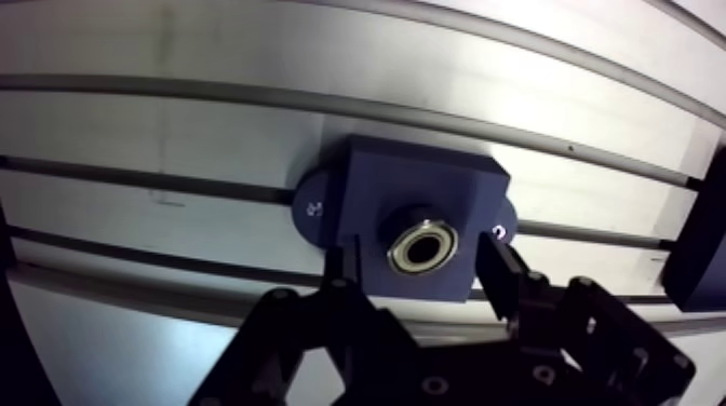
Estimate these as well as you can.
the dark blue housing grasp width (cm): 7.6
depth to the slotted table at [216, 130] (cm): 18.9
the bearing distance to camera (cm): 18.7
